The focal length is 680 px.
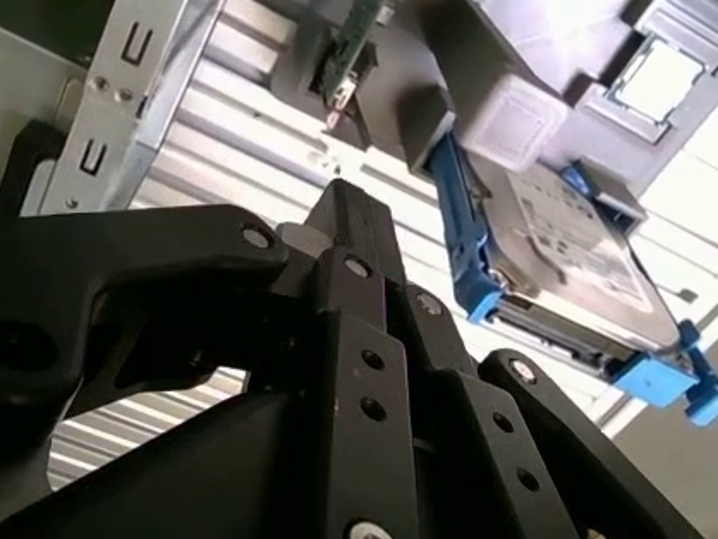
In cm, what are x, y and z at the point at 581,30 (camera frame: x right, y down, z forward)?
(11.1, -12.0, 33.8)

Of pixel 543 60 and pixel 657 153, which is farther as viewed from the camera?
pixel 657 153

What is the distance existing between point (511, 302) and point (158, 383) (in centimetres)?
16.9

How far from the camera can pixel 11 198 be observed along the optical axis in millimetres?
201

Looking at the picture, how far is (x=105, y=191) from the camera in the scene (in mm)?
200

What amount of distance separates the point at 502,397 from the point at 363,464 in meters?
0.036

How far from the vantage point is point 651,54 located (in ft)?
1.099

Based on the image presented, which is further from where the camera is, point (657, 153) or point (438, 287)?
point (438, 287)

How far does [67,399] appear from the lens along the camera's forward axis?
68mm

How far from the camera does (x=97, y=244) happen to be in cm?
8.8

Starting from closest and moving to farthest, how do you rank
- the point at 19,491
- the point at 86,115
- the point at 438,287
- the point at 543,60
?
1. the point at 19,491
2. the point at 86,115
3. the point at 543,60
4. the point at 438,287

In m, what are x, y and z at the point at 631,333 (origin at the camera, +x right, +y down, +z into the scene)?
(0.104, 0.024, 0.266)

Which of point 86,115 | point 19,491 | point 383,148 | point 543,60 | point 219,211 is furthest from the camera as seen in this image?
point 383,148

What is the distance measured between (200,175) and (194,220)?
0.950 feet

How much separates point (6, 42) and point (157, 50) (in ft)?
0.165

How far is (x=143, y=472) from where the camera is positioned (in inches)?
2.64

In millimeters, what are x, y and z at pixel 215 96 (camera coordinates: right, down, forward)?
(-77, -93, 358)

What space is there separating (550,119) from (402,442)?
0.551 feet

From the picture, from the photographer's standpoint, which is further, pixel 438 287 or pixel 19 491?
pixel 438 287

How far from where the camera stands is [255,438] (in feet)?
0.260

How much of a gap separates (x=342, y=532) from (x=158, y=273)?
44 millimetres

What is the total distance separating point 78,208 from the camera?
0.202 meters

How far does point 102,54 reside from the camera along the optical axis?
176mm
